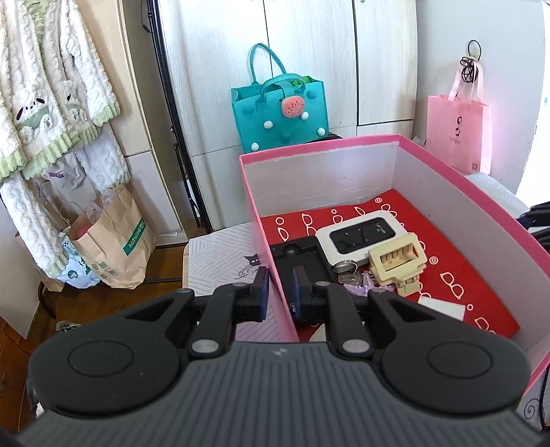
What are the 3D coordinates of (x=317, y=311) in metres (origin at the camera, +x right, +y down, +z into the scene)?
(0.015, 0.039, 0.095)

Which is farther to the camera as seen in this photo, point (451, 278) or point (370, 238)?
point (370, 238)

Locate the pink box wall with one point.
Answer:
[275, 275]

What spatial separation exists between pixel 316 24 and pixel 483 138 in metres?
0.736

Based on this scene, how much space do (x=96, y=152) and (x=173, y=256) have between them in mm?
626

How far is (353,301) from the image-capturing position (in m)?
0.086

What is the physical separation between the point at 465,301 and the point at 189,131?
0.961 meters

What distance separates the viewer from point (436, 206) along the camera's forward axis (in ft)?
0.848

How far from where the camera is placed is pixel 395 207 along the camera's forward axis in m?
0.310

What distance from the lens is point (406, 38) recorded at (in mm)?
864

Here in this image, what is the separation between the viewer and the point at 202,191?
3.483 ft

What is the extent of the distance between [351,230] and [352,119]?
91.5 cm

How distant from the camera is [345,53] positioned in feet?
2.833

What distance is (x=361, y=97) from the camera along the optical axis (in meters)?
0.998

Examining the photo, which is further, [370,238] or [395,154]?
[395,154]

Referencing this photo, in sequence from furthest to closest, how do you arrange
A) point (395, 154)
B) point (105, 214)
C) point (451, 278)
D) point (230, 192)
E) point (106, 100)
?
point (230, 192)
point (105, 214)
point (106, 100)
point (395, 154)
point (451, 278)

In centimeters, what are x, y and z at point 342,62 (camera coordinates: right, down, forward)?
(25.9, -60.0, 88.7)

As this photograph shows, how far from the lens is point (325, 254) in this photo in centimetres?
25.5
